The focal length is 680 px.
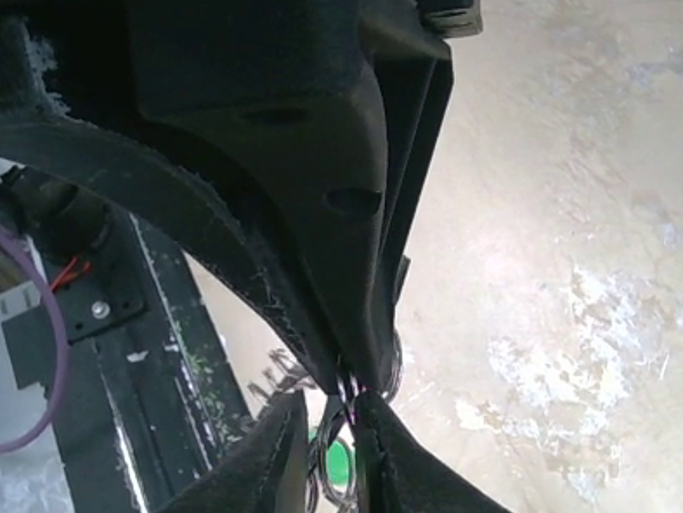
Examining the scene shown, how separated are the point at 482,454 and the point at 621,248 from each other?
19.7 centimetres

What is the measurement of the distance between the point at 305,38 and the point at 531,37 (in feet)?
2.086

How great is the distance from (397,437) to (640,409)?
419mm

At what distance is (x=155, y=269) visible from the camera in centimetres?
56.3

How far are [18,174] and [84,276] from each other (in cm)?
11.7

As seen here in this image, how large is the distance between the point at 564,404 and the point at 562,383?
1.5 cm

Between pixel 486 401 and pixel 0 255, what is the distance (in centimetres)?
42.4

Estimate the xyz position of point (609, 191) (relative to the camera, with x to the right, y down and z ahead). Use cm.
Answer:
(21.5, -5.1, 55.5)

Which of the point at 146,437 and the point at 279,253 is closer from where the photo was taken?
the point at 279,253

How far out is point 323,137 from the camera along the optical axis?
3.27 inches

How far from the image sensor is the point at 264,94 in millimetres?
67

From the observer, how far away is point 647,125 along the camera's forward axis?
582 mm

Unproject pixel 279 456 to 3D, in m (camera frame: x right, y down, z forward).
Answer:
(-0.010, 0.031, 0.103)

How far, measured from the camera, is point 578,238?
0.536 metres

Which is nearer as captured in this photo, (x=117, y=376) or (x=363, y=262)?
(x=363, y=262)

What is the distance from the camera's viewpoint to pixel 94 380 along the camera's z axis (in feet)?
1.688

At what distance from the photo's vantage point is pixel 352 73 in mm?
66

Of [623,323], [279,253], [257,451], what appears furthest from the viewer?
[623,323]

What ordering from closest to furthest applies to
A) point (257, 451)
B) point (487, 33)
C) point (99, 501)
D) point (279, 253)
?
point (257, 451) < point (279, 253) < point (99, 501) < point (487, 33)

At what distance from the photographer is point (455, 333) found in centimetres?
50.8

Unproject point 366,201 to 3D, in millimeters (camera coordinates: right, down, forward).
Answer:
(4, -8, 104)

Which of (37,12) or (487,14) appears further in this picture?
(487,14)

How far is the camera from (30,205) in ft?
1.587
